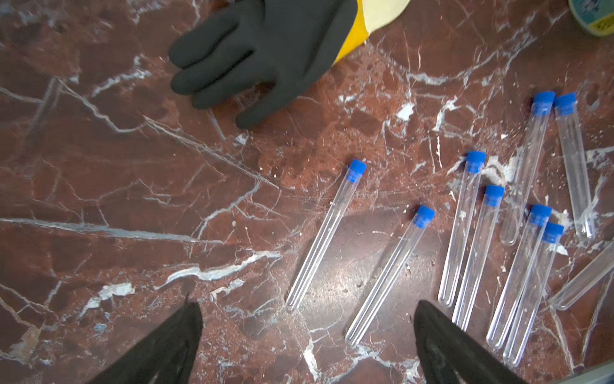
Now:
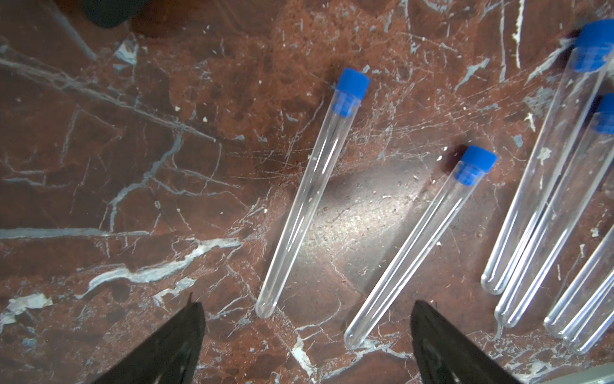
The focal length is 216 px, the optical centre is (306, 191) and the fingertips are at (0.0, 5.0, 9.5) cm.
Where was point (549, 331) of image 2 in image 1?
[490, 345]
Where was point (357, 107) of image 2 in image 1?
[359, 178]
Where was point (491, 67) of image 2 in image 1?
[427, 166]
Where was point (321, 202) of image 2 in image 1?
[335, 232]
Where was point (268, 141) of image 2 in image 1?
[308, 191]
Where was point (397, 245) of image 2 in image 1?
[381, 266]
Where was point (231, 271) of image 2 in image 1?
[271, 276]
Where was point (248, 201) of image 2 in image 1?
[291, 227]
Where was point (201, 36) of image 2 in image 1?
[282, 135]
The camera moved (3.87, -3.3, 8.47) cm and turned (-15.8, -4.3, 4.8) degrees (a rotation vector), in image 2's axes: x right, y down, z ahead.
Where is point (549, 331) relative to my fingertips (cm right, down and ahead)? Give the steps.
Same point in image 1: (490, 345)
Lens distortion: small
Corrected for the turn = (490, 345) rotated by (15.8, 4.3, -4.8) degrees = (501, 261)
Disparity in y = 261 - 331 = -70 px
Pixels from centre = 261 - 191 = 70 px
Depth = (focal length * move down - pixels from centre * move ahead) / disparity = (216 * (-3.3) - 70 * 8.47) / (-70) = (-712.8 - 592.9) / (-70) = -1305.7 / (-70) = 18.7 cm
Right of the camera ≈ 21.3 cm
Down from the camera ≈ 11.4 cm
From the fingertips = (right, down, depth) - fingertips = (21.3, 11.4, 18.7) - (0.0, 5.0, 9.5) = (21.3, 6.4, 9.2) cm
Would the fingertips close on that exact spot? no
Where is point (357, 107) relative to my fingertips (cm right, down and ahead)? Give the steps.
Same point in image 1: (359, 178)
Lens distortion: small, but non-square pixels can throw off triangulation
Depth by eye ≈ 11.5 cm
Right of the camera ≈ 2.7 cm
Down from the camera ≈ -4.2 cm
From the fingertips = (right, down, depth) - fingertips = (2.7, -4.2, 11.5) - (0.0, 5.0, 9.5) = (2.7, -9.2, 2.0) cm
Would the fingertips close on that exact spot? no
